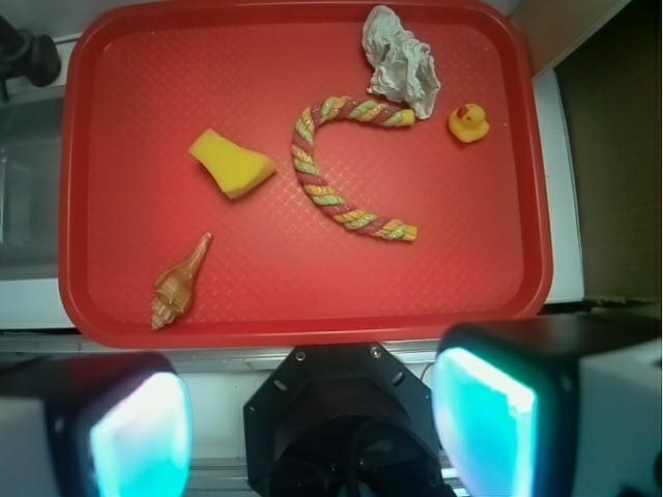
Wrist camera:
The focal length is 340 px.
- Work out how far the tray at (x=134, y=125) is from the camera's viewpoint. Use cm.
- 29.2 centimetres
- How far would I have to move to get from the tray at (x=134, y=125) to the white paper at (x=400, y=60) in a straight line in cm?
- 23.3 centimetres
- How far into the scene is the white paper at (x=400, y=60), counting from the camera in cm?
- 26.7 centimetres
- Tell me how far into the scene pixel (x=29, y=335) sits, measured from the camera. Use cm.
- 28.6 centimetres
